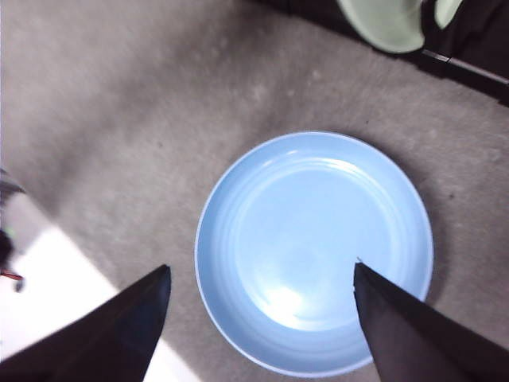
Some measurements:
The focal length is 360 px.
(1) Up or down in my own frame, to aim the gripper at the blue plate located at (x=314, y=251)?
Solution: It's down.
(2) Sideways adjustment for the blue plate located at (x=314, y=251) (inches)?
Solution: Estimate: 1.8 inches to the right.
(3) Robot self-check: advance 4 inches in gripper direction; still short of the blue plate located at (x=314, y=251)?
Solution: Yes.
